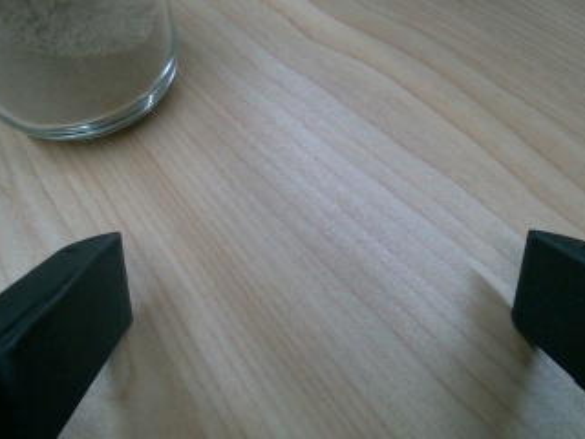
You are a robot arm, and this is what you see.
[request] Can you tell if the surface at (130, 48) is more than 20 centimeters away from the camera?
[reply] no
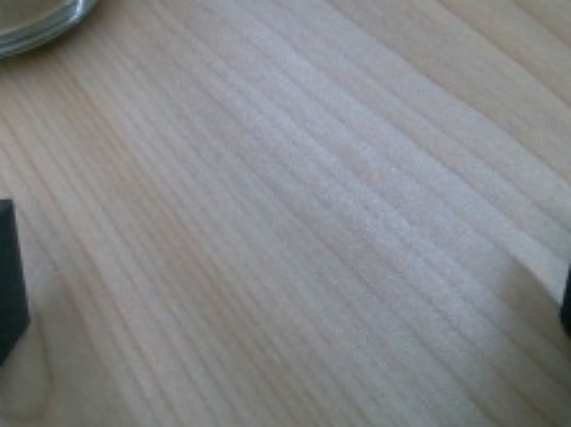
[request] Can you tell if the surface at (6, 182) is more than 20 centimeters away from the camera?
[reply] no
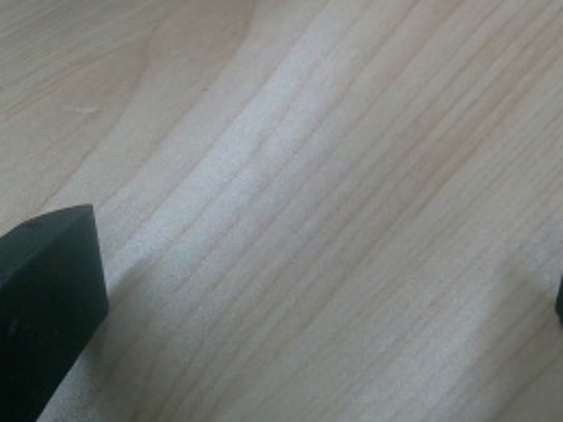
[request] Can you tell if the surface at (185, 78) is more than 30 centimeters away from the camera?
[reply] no
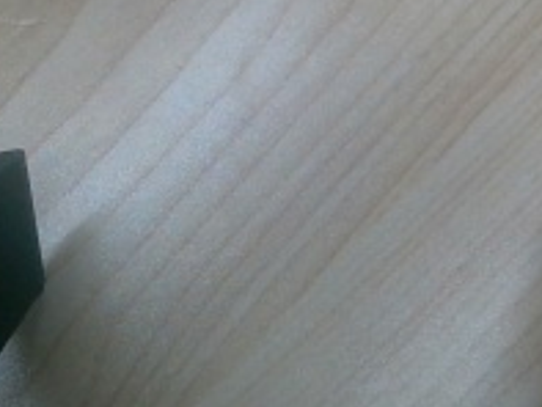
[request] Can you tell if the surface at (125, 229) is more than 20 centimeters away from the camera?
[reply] no
